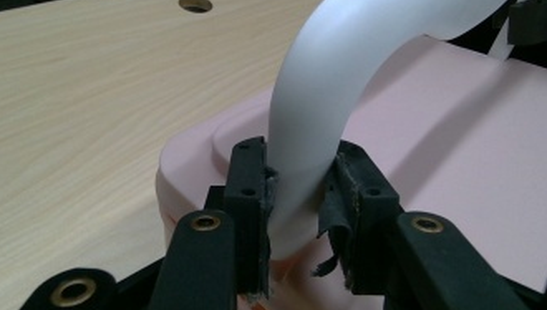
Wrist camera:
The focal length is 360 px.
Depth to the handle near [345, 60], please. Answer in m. about 0.083 m
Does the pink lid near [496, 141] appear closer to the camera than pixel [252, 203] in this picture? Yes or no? no
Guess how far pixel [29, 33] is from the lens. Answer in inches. about 15.7 in
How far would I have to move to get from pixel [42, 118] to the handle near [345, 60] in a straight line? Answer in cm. about 33.8 cm
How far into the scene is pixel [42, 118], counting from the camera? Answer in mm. about 327 mm
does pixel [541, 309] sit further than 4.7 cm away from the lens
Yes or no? yes
